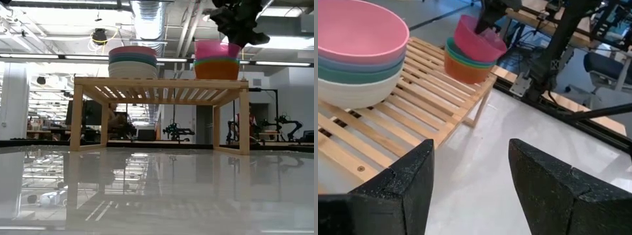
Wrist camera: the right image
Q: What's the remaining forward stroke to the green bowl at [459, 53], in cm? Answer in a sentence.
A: Looking down the gripper's axis, the fingertips are behind the green bowl at [459, 53] by 39.0 centimetres.
